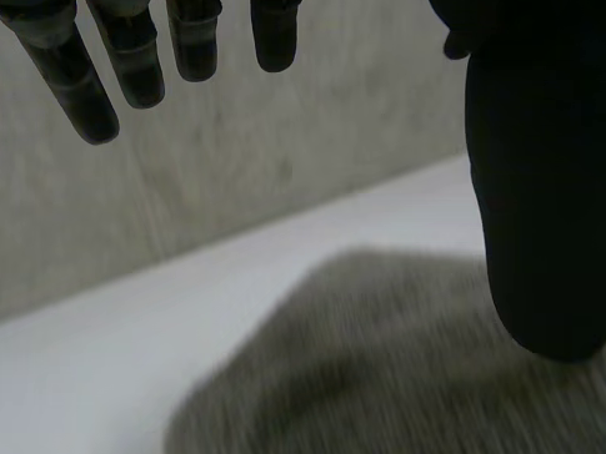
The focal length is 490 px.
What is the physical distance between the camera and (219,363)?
341 millimetres

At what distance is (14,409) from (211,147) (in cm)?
42.4

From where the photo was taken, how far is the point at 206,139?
26.72 inches

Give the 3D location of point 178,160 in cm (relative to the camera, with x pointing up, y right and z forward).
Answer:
(8.9, -16.9, 66.4)

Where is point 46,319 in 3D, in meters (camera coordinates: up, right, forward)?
(-0.107, -0.295, 0.549)

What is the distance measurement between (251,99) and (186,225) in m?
0.200

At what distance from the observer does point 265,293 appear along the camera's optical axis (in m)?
0.454

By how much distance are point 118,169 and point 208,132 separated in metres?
0.130

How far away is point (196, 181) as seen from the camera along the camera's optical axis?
680 millimetres

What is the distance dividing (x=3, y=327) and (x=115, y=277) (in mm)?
142

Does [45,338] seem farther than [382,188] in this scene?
No

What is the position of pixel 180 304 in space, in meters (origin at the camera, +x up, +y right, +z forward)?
(-0.078, -0.122, 0.483)

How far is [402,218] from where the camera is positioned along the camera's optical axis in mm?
587

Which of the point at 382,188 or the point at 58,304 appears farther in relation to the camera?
the point at 382,188

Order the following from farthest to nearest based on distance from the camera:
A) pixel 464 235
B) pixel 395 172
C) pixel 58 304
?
pixel 395 172
pixel 58 304
pixel 464 235

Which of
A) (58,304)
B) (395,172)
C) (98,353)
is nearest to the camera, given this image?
(98,353)

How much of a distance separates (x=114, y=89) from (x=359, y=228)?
0.349 m

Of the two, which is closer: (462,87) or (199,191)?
(199,191)

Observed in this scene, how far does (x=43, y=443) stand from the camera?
294mm

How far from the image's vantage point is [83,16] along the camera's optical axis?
0.591 meters

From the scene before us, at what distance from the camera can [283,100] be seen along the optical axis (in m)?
0.725

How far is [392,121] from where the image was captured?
820 millimetres

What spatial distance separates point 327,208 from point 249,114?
0.178 m
